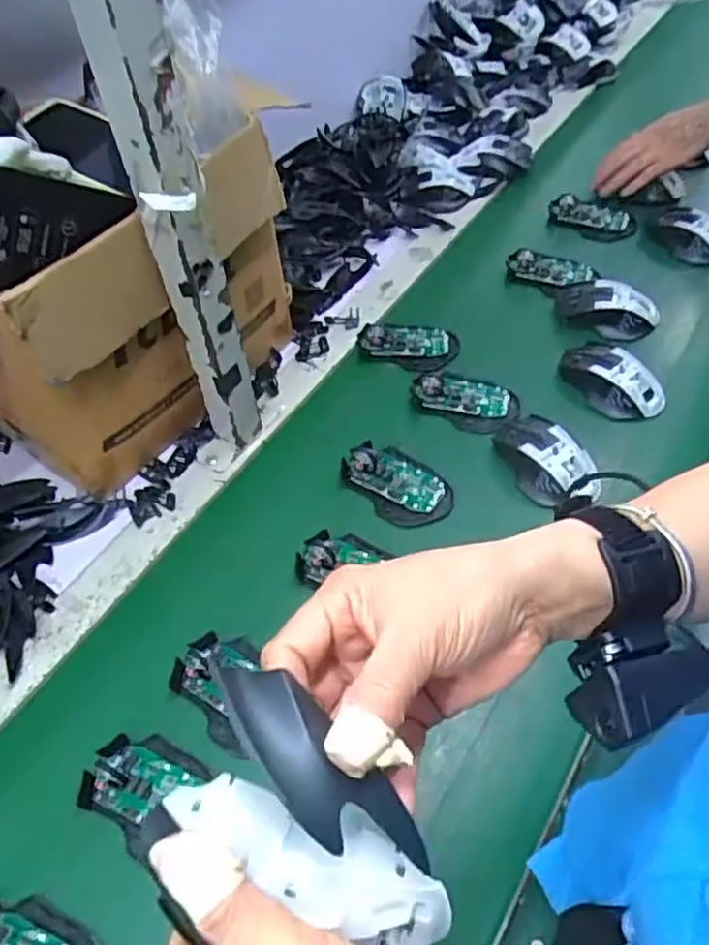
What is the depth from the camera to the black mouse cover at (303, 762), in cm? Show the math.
Opposite edges: (232, 667), (428, 875)
True size parallel to the image plane ≈ 10.0 cm
Size in pixels = √((428 − 232)² + (875 − 667)²) = 286 px
Focal length ≈ 700 px
Distance = focal length × true size ÷ size in pixels = 700 × 10.0 ÷ 286 = 24.5 cm
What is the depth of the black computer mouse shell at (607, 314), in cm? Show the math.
Opposite edges: (556, 292), (658, 325)
True size parallel to the image plane ≈ 12.3 cm
Size in pixels = √((658 − 556)² + (325 − 292)²) = 107 px
Distance = focal length × true size ÷ size in pixels = 700 × 12.3 ÷ 107 = 80.5 cm
